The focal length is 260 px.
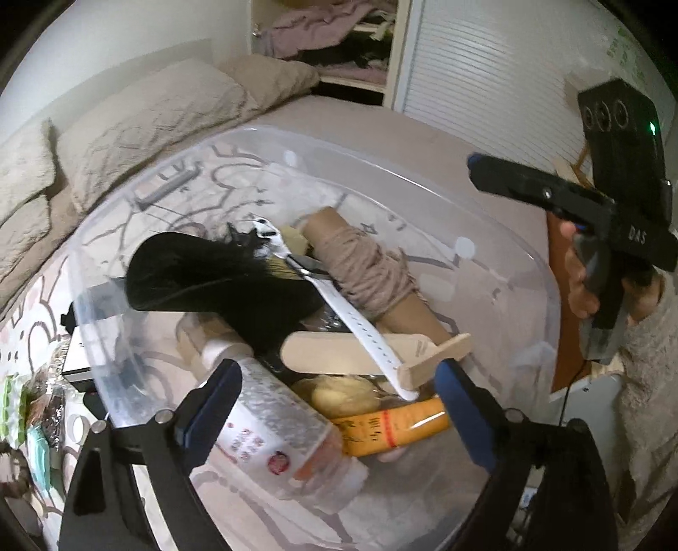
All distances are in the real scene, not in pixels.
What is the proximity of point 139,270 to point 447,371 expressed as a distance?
257mm

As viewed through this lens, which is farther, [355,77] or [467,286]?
[355,77]

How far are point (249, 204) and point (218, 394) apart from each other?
456 millimetres

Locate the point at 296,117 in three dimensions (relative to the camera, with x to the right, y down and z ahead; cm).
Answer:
(-13.7, -59.3, 74.0)

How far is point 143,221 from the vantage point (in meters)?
0.44

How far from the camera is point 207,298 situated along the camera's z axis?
0.18 metres

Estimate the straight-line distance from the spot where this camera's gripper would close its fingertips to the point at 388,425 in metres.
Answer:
0.07

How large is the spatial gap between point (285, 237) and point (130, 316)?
0.27 m

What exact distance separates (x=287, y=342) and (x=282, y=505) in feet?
0.62

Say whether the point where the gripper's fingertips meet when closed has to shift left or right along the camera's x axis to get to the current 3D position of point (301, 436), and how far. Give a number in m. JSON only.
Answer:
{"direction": "left", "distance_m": 0.019}

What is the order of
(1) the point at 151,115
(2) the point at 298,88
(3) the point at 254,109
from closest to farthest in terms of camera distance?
(1) the point at 151,115 → (3) the point at 254,109 → (2) the point at 298,88

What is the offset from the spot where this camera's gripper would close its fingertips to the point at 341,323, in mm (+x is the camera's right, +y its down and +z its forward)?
(5, -5, 106)

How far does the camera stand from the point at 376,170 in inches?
8.38

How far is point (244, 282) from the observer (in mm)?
189

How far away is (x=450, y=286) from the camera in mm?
373

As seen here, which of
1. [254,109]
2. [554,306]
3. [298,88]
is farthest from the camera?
[298,88]

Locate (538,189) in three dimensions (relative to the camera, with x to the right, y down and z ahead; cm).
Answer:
(9.1, -4.5, 8.4)

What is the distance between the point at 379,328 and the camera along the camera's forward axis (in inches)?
9.35

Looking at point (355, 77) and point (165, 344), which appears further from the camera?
point (355, 77)

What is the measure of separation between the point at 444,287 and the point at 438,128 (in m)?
0.73

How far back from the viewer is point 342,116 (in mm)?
747

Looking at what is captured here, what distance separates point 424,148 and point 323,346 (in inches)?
26.99

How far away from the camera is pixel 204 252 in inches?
9.16

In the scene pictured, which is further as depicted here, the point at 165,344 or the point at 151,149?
the point at 151,149

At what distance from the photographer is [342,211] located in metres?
0.47

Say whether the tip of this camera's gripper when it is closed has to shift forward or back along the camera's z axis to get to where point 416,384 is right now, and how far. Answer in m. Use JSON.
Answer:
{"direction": "forward", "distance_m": 0.045}

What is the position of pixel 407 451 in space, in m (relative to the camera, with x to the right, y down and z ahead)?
(0.081, 0.183, 0.248)
